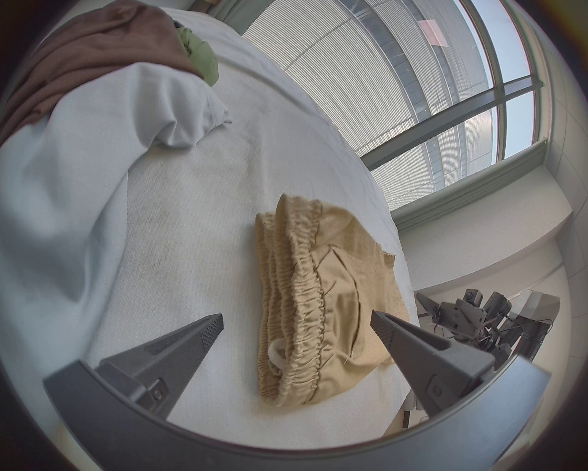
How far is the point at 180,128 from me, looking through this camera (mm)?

94 mm.

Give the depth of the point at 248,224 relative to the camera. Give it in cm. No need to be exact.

14 cm.

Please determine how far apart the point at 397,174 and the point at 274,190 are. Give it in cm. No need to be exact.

167 cm.

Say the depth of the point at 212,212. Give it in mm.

118 mm.

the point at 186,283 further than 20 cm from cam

No.

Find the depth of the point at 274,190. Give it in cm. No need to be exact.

19 cm.

